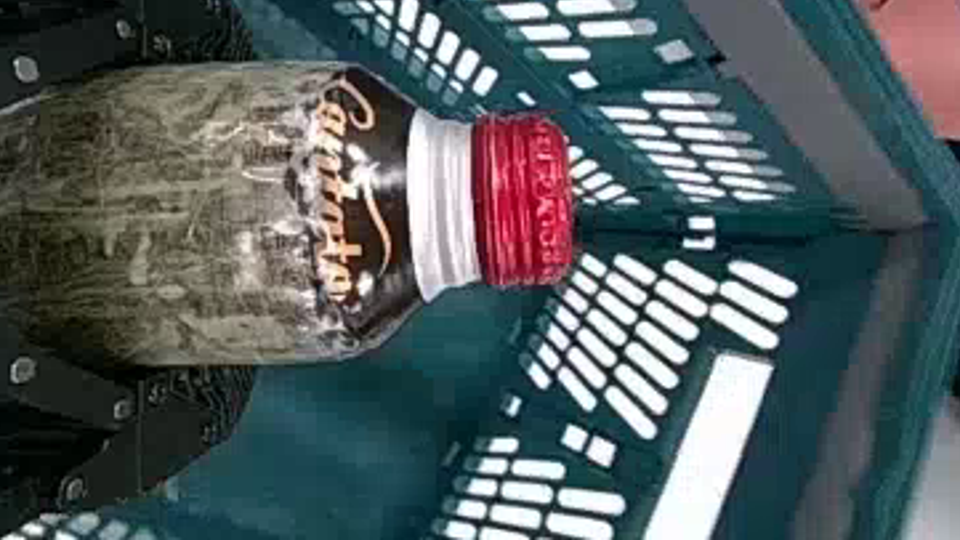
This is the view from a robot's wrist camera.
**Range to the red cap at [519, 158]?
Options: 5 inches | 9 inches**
5 inches

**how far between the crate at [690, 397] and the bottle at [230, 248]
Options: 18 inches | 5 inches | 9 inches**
9 inches

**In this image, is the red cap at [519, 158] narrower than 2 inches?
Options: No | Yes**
Yes

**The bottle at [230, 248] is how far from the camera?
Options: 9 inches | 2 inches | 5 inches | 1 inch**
5 inches

